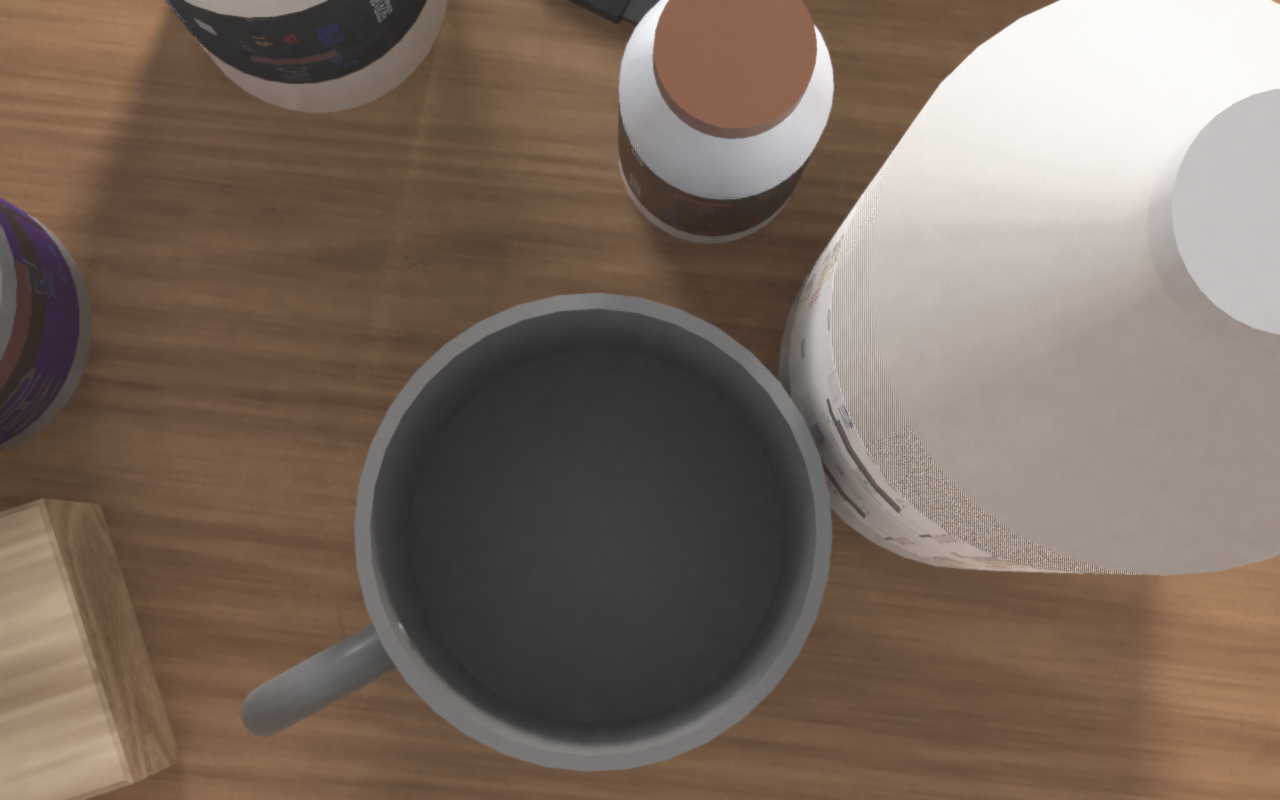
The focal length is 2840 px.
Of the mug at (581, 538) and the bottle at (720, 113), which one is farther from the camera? the mug
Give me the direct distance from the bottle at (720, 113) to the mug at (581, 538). approximately 15.3cm
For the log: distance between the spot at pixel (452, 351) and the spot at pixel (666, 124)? approximately 6.0cm
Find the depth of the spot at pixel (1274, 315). approximately 33.9cm
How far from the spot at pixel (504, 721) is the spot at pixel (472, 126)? approximately 15.1cm
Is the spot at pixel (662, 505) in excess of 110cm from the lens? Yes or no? no
